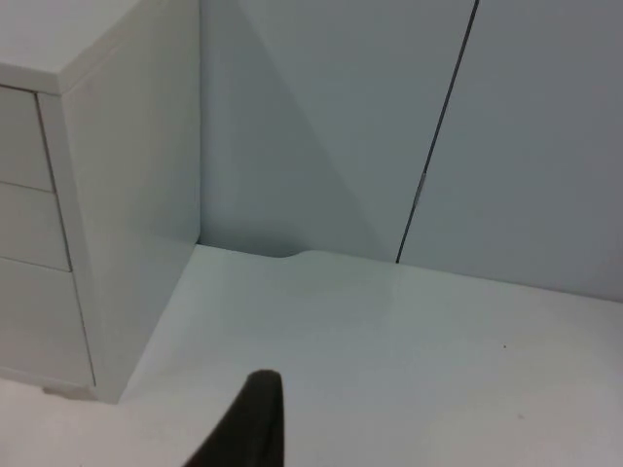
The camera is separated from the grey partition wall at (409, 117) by twenty-five inches.
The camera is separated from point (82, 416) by twenty-two inches.
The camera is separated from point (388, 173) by twenty-seven inches.
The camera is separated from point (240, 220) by thirty inches.
